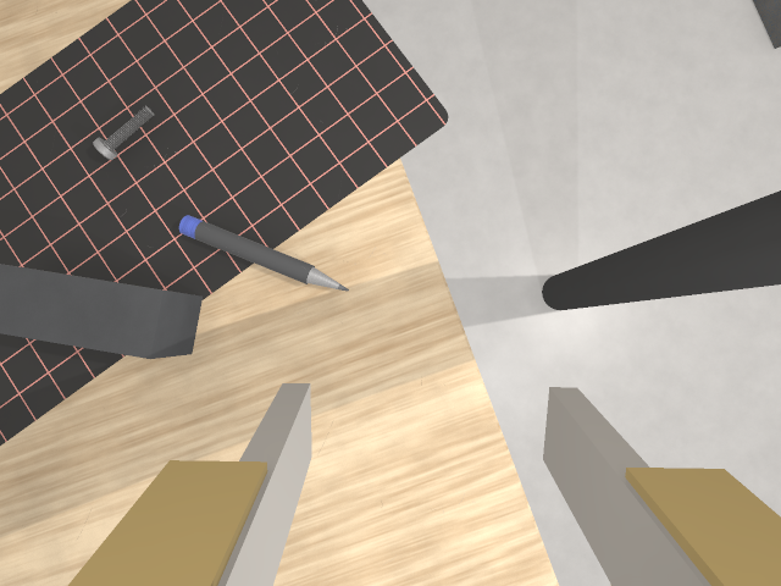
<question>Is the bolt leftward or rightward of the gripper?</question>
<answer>Left</answer>
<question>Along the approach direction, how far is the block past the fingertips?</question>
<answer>0.215 metres</answer>
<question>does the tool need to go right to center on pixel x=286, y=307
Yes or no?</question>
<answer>No</answer>
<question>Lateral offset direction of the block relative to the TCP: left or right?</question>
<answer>Left</answer>
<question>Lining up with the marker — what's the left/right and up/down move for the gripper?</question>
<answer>0.120 metres to the left, then 0.006 metres up</answer>
